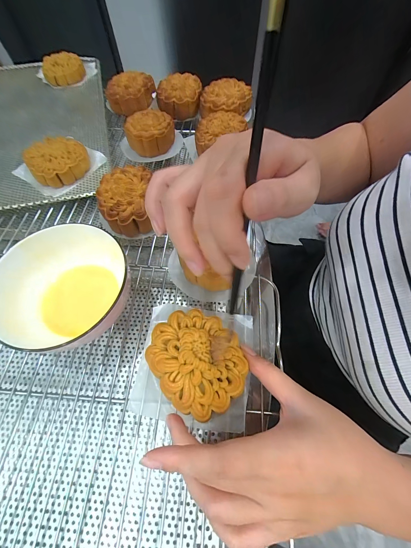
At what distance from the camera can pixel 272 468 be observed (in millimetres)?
144

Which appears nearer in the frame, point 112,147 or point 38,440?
point 38,440

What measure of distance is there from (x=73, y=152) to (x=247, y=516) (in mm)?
422

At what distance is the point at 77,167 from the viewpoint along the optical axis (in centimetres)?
32.9

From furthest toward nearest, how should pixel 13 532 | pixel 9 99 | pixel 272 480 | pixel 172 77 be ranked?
pixel 9 99 > pixel 172 77 > pixel 13 532 > pixel 272 480

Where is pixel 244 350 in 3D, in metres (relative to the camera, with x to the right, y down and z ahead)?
(0.034, 0.068, 0.211)

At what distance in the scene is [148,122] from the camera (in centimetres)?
34.4

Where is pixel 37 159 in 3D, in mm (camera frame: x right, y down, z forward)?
(-229, -156, 324)

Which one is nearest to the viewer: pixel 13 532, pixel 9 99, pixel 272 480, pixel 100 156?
pixel 272 480

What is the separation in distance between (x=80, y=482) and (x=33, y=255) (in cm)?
20.4

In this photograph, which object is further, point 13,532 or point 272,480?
point 13,532

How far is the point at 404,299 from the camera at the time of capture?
0.607ft

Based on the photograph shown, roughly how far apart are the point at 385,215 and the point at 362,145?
115mm

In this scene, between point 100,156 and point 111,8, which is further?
point 111,8

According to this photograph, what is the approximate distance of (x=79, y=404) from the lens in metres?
0.233

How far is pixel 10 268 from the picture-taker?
213 millimetres

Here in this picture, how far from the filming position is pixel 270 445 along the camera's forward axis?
0.148 metres

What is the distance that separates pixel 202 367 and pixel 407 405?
15.8 cm

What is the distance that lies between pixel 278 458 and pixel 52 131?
1.812 feet

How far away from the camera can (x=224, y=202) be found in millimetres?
111

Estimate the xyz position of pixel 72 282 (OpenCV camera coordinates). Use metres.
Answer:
(-0.133, 0.008, 0.238)

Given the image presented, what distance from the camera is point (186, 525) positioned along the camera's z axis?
19.1 centimetres

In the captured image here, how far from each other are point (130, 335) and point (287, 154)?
22.6 cm
